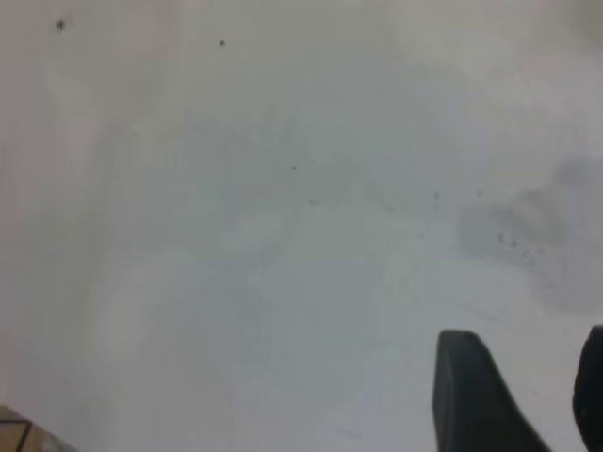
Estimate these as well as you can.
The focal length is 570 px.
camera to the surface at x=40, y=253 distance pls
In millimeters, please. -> Approximately 313mm.
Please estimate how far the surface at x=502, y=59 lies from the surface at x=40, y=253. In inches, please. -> Approximately 9.8in.
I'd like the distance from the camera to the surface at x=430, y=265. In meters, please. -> Approximately 0.230m.
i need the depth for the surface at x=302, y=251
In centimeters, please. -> Approximately 25.1cm.
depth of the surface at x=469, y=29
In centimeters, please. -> Approximately 20.2cm.
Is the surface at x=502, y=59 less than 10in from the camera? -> Yep.
